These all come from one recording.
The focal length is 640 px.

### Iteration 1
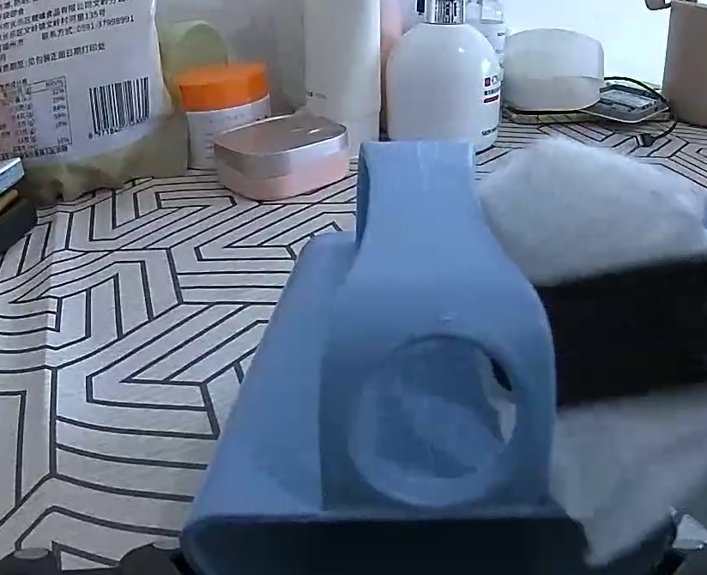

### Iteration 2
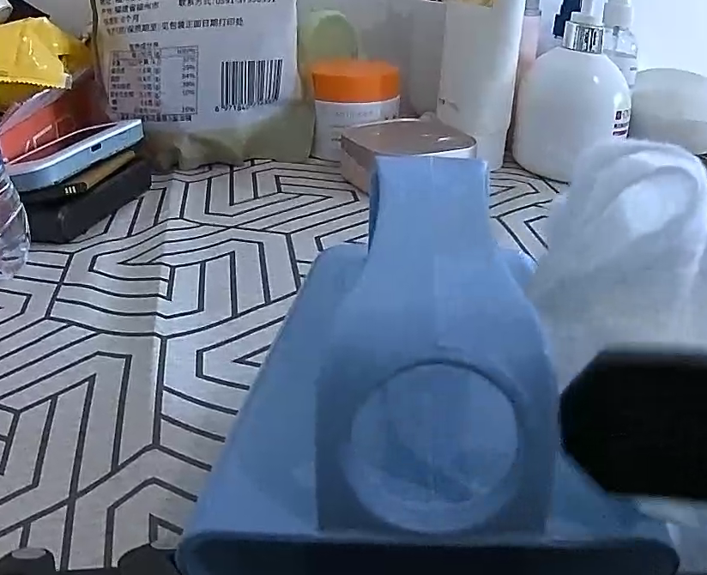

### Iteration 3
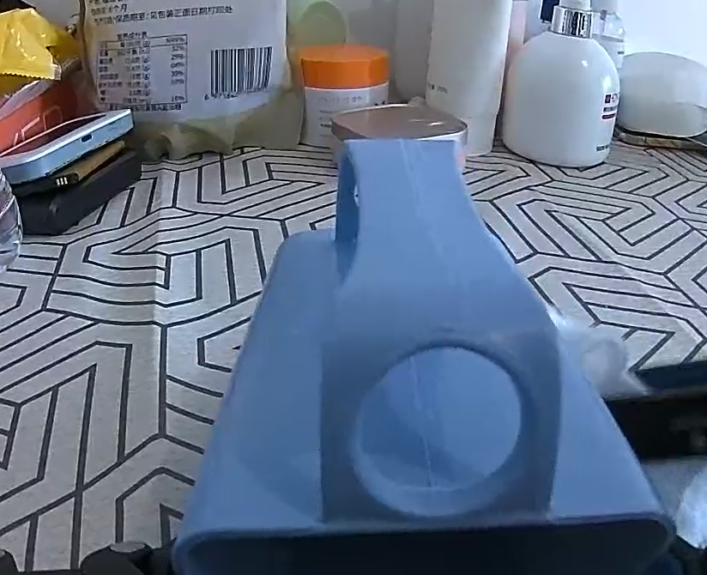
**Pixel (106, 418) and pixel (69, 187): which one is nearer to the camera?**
pixel (106, 418)

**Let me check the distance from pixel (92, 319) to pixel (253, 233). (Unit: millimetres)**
approximately 88mm

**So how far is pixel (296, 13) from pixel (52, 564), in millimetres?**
approximately 392mm

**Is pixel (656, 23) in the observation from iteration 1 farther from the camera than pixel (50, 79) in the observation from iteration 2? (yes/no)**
yes

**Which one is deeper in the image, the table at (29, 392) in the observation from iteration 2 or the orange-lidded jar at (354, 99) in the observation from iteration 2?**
the orange-lidded jar

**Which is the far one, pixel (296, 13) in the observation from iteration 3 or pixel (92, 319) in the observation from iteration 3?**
pixel (296, 13) in the observation from iteration 3

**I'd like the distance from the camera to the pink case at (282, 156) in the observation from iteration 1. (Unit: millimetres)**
approximately 331mm

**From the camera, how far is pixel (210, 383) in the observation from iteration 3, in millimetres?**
approximately 201mm

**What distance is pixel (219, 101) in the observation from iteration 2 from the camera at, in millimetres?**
approximately 343mm

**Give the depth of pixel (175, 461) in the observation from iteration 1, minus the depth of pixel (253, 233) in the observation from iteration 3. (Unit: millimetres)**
-114mm

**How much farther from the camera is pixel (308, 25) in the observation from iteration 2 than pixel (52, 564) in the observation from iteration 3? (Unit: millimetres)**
274mm

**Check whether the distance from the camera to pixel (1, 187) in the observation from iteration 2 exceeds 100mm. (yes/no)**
yes

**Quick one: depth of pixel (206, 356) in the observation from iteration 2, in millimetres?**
approximately 223mm

